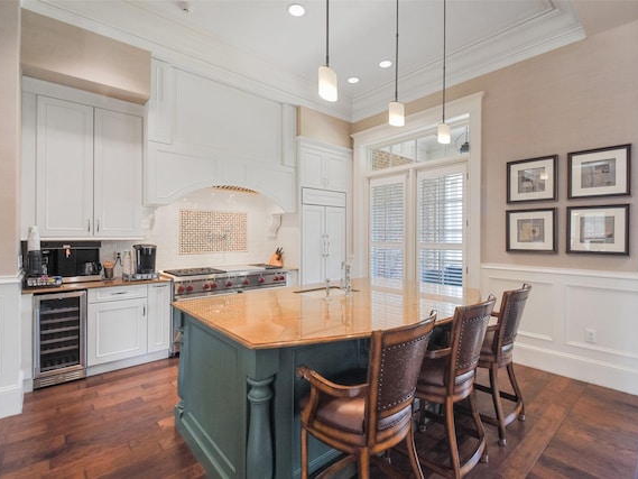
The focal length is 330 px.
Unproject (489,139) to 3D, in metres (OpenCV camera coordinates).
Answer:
(1.94, -1.13, 3.72)

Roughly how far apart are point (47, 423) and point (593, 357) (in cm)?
453

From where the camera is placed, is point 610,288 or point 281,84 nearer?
point 610,288

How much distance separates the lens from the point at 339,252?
5.18 metres

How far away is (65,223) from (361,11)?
352 cm

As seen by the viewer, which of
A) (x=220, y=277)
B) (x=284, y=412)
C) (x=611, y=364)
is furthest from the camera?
(x=220, y=277)

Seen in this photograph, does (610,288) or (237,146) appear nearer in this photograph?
(610,288)

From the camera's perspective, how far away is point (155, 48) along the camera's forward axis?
3478 mm

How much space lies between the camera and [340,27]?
3437mm

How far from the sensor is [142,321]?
3.46 m

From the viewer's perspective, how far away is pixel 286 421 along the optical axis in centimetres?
165

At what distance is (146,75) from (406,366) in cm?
367

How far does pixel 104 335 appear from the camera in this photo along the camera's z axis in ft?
10.6

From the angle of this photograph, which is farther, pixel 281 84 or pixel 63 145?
pixel 281 84

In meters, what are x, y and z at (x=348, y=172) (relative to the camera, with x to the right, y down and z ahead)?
(0.48, -1.08, 5.34)

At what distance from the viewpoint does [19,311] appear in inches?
104

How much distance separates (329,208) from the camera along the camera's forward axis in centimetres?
510

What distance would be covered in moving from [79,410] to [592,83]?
205 inches

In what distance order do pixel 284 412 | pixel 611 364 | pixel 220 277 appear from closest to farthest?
pixel 284 412
pixel 611 364
pixel 220 277

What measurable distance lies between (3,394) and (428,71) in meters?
5.25

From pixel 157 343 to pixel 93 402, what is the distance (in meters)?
0.87

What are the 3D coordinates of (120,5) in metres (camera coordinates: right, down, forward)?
(-1.88, -2.23, 3.21)

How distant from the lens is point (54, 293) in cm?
299
